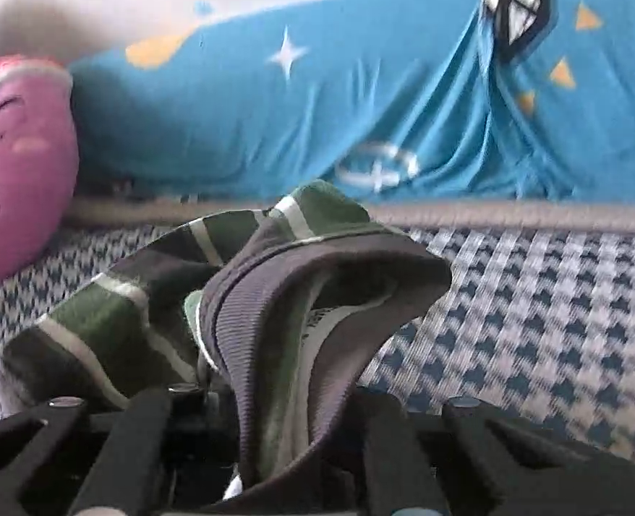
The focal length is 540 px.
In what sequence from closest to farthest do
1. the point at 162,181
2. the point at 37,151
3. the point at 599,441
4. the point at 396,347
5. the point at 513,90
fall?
the point at 599,441, the point at 396,347, the point at 513,90, the point at 37,151, the point at 162,181

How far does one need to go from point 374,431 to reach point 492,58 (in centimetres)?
33.6

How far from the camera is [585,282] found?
0.30 metres

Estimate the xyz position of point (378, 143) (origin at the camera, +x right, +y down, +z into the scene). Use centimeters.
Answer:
(4.9, -8.9, 41.9)

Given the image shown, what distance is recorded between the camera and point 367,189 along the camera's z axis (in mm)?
436

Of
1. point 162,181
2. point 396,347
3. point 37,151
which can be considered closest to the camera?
point 396,347

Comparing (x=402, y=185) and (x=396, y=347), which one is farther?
(x=402, y=185)

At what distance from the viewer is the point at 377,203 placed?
43.0 cm

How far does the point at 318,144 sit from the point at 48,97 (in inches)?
12.26

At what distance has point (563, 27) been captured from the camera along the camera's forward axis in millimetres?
325

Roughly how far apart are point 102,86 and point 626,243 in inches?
21.21

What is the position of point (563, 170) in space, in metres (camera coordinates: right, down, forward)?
(0.174, -0.060, 0.353)

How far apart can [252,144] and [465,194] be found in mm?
198

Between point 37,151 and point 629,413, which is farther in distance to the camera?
point 37,151

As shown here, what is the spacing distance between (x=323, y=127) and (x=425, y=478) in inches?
15.67

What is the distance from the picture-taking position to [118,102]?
0.55 m

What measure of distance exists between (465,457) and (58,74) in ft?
2.02

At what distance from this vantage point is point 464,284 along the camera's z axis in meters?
0.33

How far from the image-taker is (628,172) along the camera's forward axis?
330 mm

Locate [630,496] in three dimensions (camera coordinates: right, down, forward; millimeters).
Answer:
(42, 31, 58)

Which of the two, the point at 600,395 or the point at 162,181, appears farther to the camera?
the point at 162,181

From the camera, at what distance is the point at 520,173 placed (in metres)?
0.37

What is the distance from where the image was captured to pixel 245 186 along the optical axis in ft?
1.64
